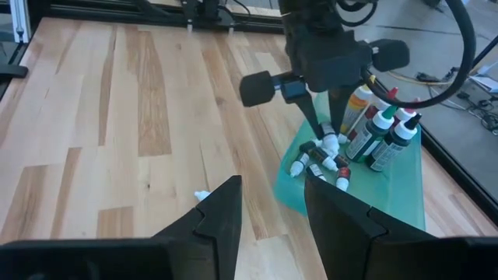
teleop check: sideways distance from claw to the white cap at column 403, row 132, in inches?
Answer: 8.6 inches to the right or so.
Tool tip moves 4.5 inches along its heading. Still short of the white cap at column 403, row 132 afterwards?
Answer: yes
